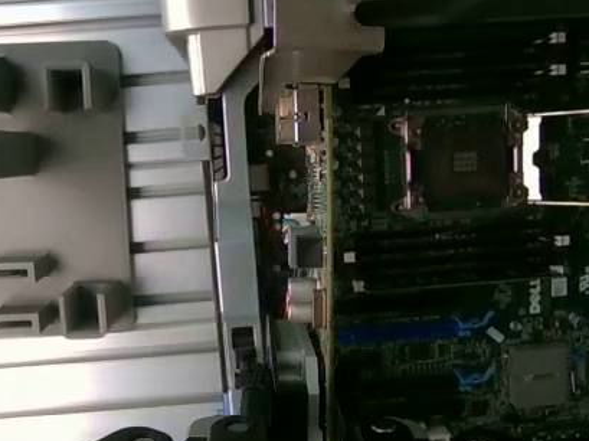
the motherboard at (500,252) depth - 0.405 m
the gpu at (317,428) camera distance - 0.137 m
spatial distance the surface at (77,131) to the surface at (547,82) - 0.328 m
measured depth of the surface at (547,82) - 0.393 m
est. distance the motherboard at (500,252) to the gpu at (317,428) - 0.303 m
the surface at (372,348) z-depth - 0.412 m
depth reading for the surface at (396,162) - 0.394 m
